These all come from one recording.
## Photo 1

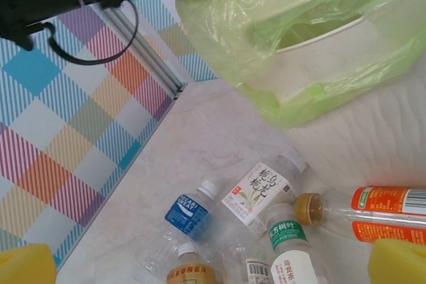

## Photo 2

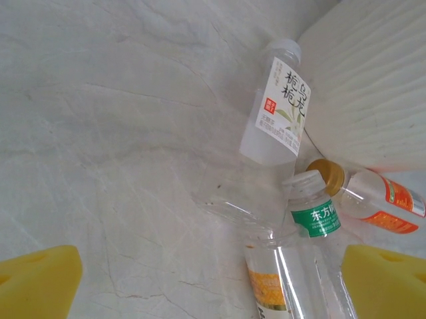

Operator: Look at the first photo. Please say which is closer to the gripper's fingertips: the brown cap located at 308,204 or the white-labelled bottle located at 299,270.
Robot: The white-labelled bottle
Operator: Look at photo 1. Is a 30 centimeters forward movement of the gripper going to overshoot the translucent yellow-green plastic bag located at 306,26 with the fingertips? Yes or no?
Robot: Yes
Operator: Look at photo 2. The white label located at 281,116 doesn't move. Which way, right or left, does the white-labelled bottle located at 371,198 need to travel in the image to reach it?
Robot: Left
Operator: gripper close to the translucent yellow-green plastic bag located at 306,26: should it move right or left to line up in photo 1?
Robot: Right
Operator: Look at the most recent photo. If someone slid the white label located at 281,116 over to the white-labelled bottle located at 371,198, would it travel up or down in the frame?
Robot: Down
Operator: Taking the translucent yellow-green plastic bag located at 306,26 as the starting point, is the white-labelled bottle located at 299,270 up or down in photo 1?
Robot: Down
